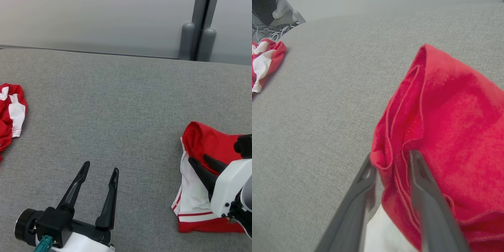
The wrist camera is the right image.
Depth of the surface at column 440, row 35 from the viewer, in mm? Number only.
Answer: 238
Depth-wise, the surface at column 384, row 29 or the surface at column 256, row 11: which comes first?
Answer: surface at column 384, row 29
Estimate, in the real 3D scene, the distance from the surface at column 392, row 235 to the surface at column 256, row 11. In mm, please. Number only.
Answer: 1969
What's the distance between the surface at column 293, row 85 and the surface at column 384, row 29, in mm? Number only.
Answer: 179
